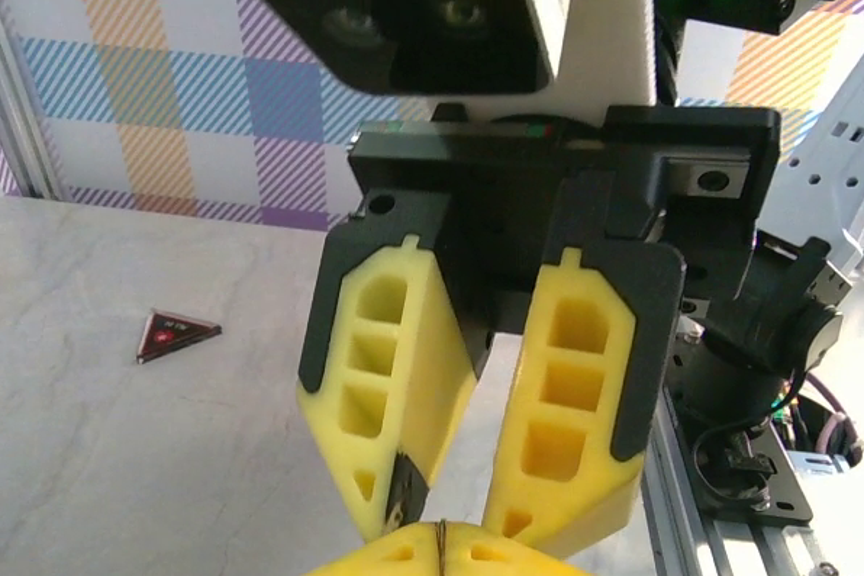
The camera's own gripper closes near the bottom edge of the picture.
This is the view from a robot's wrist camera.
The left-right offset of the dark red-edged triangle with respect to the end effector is 22.0 cm to the left.
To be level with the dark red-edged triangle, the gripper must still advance 35.7 cm.
